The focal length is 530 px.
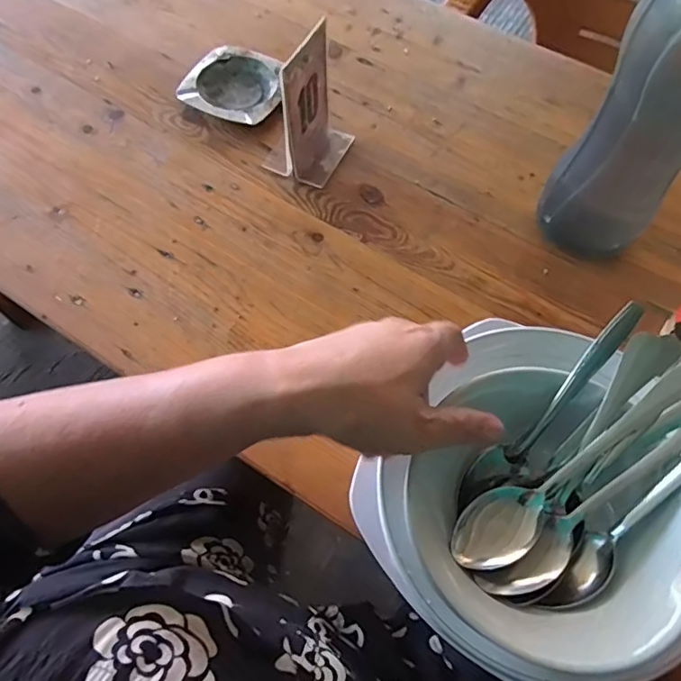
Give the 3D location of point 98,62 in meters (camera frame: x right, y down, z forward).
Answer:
(-0.276, -0.317, 0.606)

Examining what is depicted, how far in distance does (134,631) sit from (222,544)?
0.829 ft

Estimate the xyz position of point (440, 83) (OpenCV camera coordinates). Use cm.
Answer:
(11.4, -29.3, 60.5)

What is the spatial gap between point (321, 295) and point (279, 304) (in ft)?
0.13

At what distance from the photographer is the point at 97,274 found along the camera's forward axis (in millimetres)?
490

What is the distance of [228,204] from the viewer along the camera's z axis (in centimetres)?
53.1

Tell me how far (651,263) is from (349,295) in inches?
11.59

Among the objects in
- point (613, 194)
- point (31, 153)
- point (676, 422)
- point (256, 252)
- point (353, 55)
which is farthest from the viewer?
point (353, 55)

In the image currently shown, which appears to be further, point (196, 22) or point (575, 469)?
point (196, 22)

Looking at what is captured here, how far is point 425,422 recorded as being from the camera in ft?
0.89

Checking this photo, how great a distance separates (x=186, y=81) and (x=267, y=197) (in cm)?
17.6

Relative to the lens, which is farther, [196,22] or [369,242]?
[196,22]

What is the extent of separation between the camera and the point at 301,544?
952mm

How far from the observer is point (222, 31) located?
0.65 meters

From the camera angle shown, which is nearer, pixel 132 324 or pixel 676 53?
pixel 676 53

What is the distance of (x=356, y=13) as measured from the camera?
2.150 ft

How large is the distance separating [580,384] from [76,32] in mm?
688

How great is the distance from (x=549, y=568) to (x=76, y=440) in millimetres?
260

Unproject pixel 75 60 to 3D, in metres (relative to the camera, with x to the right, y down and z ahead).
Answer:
(-0.303, -0.319, 0.606)

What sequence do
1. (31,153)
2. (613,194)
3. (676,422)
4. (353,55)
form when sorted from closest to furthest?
1. (676,422)
2. (613,194)
3. (31,153)
4. (353,55)

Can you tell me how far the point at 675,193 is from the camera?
541 mm

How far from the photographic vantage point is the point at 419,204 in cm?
53.1

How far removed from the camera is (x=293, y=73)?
454 mm
